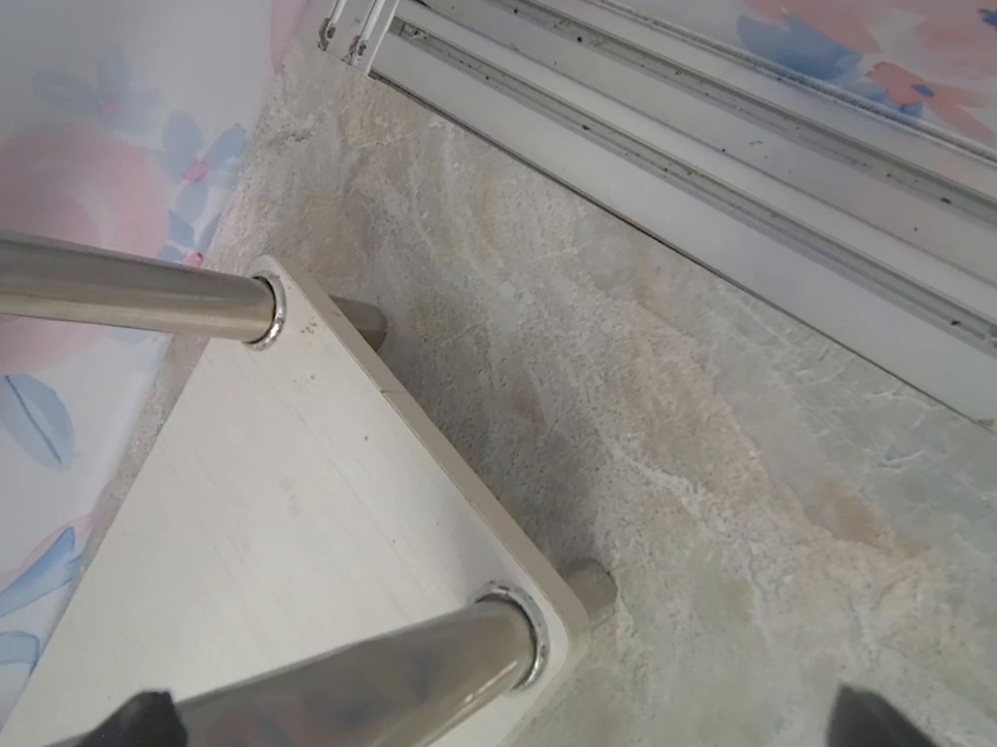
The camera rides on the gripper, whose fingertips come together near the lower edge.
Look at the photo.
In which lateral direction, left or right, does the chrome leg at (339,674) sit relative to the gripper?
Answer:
From what I can see, left.
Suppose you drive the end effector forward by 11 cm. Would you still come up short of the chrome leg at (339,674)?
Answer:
No.
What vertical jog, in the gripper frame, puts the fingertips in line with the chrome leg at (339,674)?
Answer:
Go 5.0 cm down.
